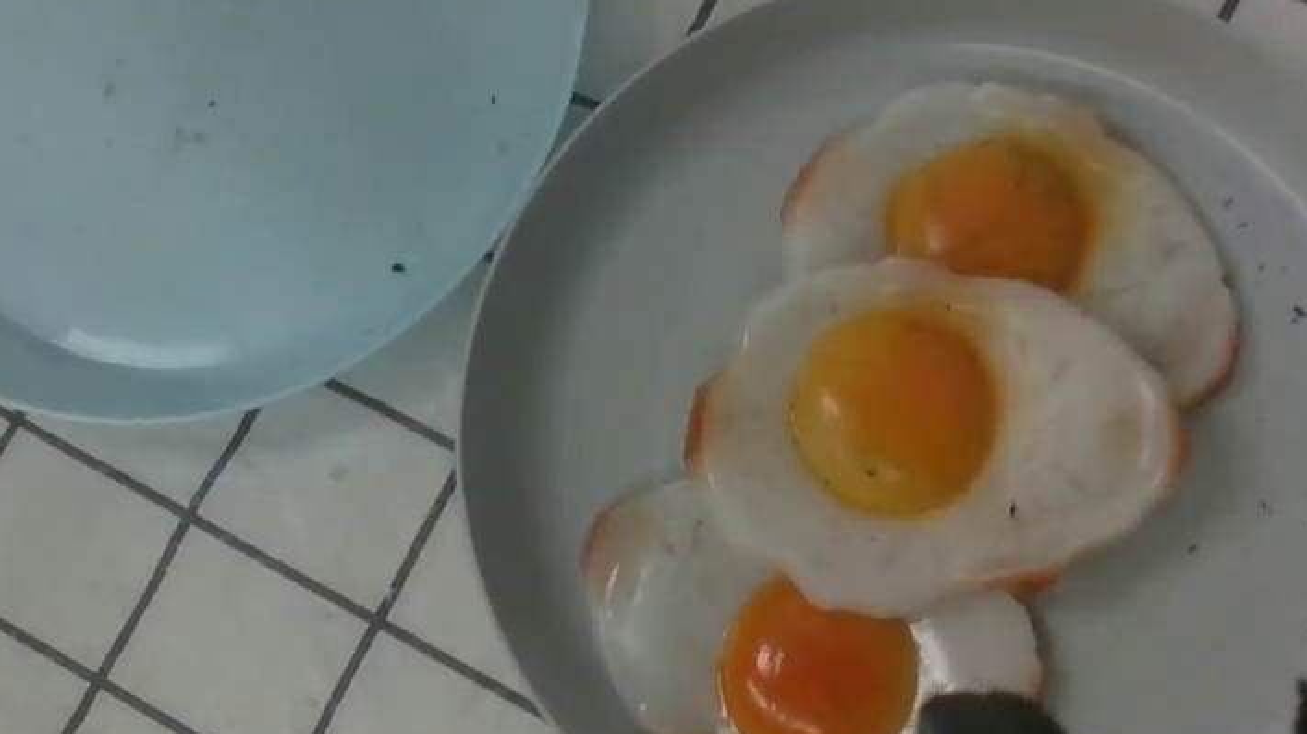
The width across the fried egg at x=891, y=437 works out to 75 mm.
